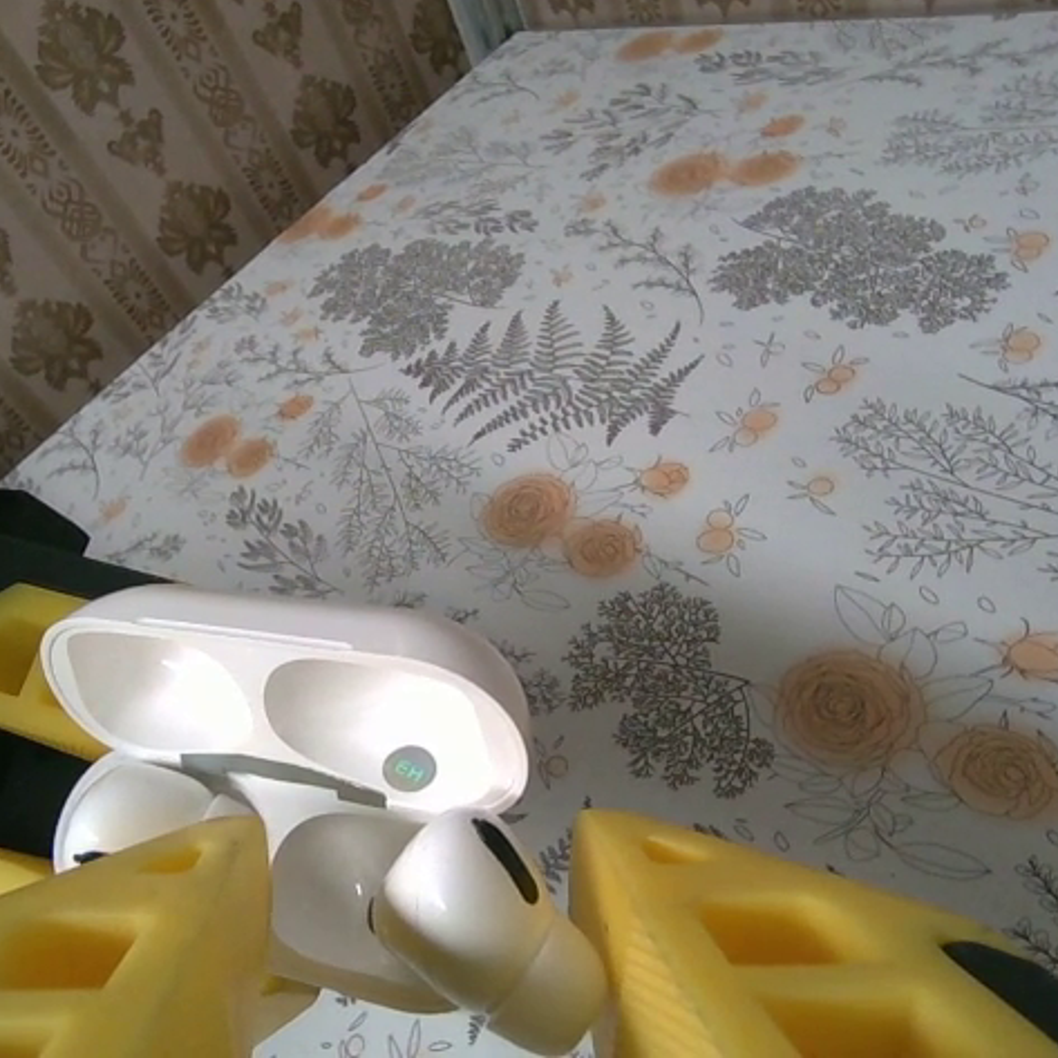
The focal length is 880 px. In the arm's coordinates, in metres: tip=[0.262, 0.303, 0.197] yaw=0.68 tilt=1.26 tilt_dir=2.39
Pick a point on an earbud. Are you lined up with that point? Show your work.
Earbud: at (475, 933)
Spot straight below the gripper: (420, 853)
Error right in the image ≈ 0.009 m
Error up in the image ≈ -0.013 m
Image right, in the arm's axes = (cos(yaw), sin(yaw)) = (cos(0.68), sin(0.68)) = (0.778, 0.629)
Image up, in the arm's axes = (-sin(yaw), cos(yaw)) = (-0.629, 0.778)
Move = error right · image right + error up · image up = 0.009 · (0.778, 0.629) + (-0.013) · (-0.629, 0.778) = (0.015, -0.004) m
Goal = tip + move = (0.262, 0.303) + (0.015, -0.004) = (0.277, 0.299) m
Length of the move = √(0.015² + (-0.004)²) = 0.016 m
Lined up (within 0.02 m)? 0.016 < 0.02, so yes
